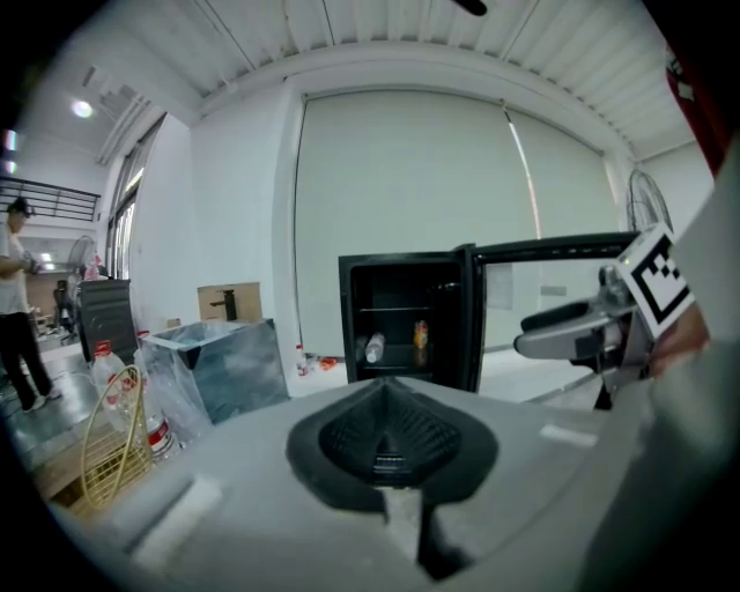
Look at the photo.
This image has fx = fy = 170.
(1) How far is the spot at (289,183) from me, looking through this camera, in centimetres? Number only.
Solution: 99.4
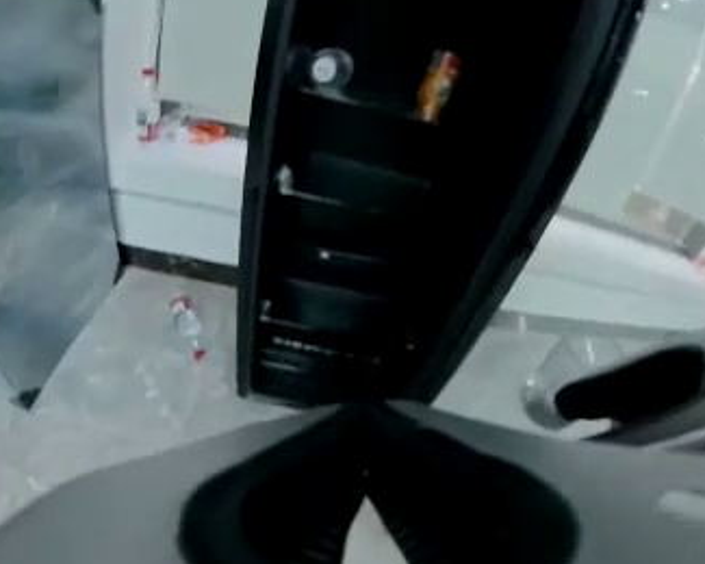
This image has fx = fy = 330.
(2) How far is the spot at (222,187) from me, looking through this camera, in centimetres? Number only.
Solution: 75.8
